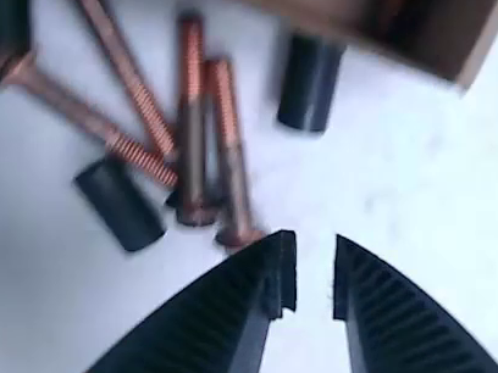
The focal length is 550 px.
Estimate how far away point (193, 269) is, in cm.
22.1
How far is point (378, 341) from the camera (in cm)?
9.5
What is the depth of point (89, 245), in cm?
21.7
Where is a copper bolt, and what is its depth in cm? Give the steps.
Position in the image: (193, 211)
Edge pixels: (196, 16), (196, 226)
Size in pixels = 226 - 16 = 210 px
True size ≈ 7.2 cm
Distance = focal length · true size / size in pixels = 550 · 7.2 / 210 = 18.9 cm
